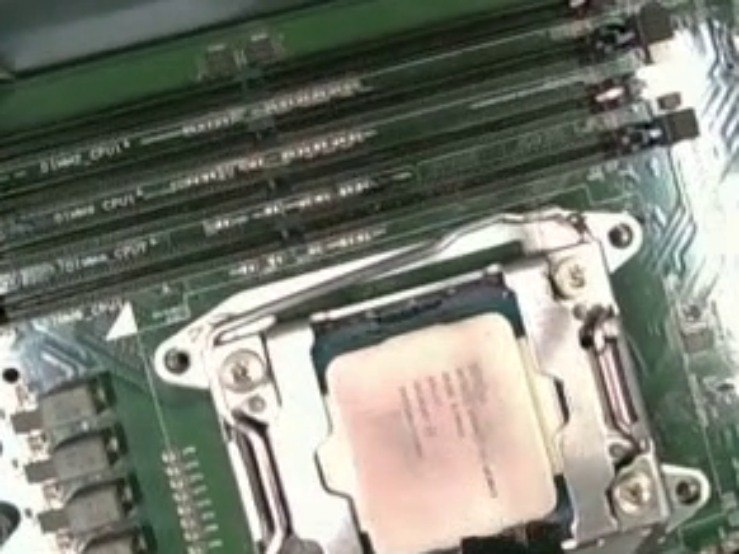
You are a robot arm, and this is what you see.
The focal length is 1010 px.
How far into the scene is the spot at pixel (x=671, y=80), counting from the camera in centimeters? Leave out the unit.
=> 19.7
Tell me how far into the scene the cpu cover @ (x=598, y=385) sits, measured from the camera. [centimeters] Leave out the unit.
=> 20.5
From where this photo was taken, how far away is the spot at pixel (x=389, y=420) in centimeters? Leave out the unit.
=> 20.3
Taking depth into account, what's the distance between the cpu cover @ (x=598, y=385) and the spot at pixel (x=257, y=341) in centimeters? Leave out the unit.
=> 6.9
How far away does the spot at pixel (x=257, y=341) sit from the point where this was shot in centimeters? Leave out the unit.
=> 20.4
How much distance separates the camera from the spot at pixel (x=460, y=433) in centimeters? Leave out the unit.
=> 20.3
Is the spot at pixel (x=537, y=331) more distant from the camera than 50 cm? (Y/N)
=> N
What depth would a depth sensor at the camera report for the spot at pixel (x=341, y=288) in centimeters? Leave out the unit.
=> 20.6
